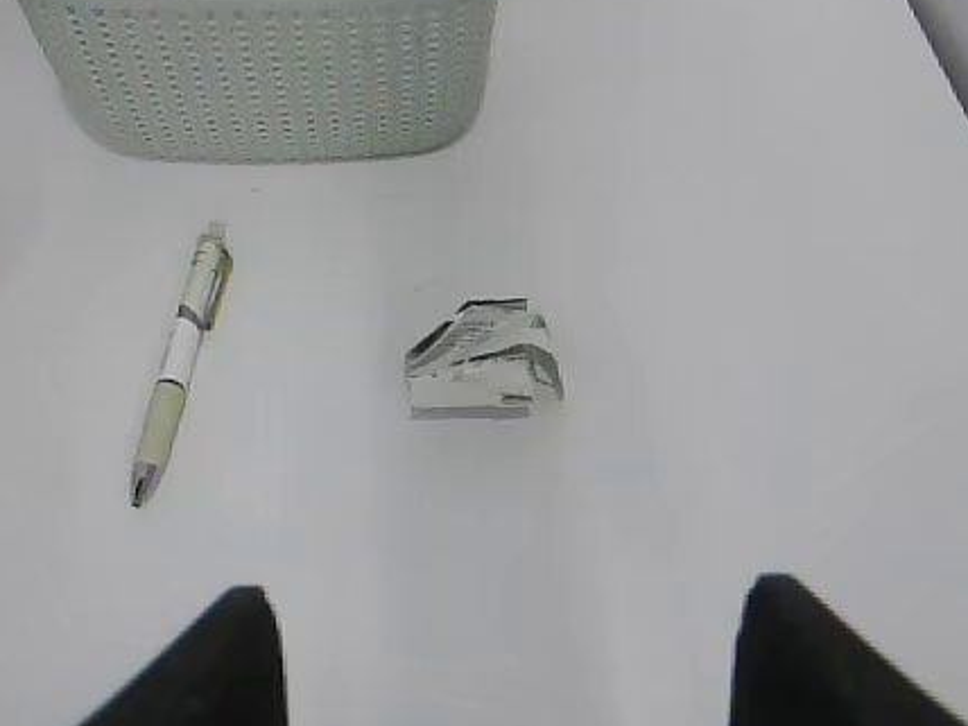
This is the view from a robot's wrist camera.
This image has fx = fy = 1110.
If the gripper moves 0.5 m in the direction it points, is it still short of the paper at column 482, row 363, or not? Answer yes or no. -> No.
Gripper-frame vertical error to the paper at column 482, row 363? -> Down: 0.081 m.
